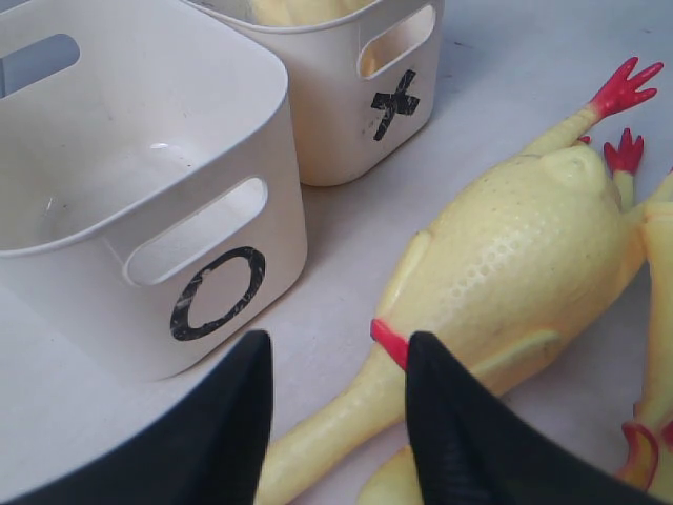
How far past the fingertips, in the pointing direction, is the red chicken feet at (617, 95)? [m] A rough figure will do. Approx. 0.21 meters
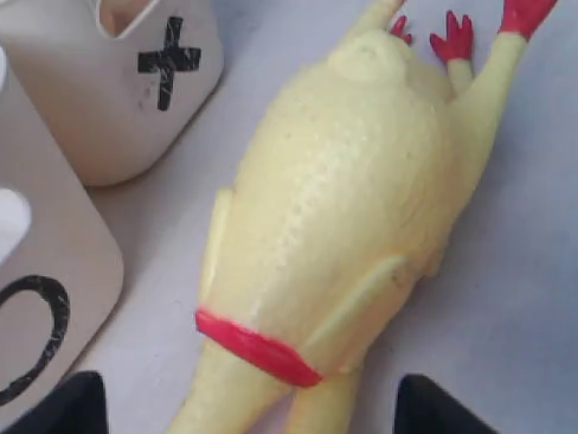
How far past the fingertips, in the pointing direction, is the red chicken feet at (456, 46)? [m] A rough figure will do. Approx. 0.30 meters
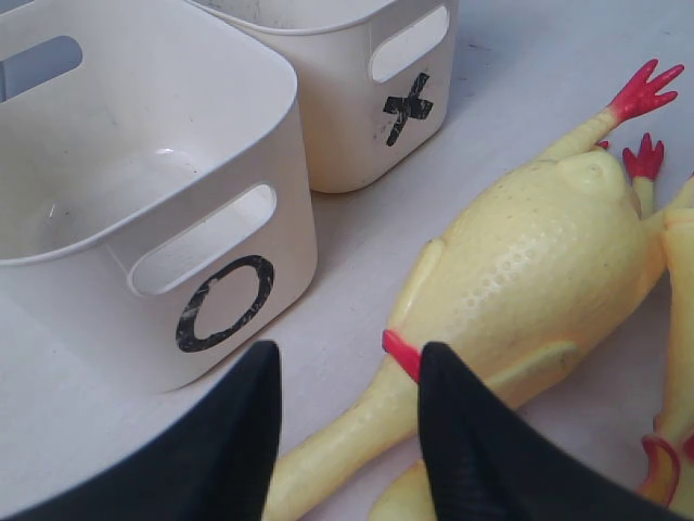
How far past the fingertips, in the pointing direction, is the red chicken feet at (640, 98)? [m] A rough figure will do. Approx. 0.21 meters
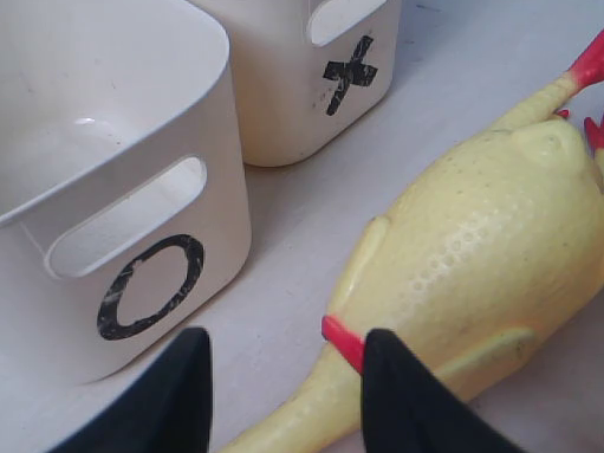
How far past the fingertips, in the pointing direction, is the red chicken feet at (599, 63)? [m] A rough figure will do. Approx. 0.21 meters
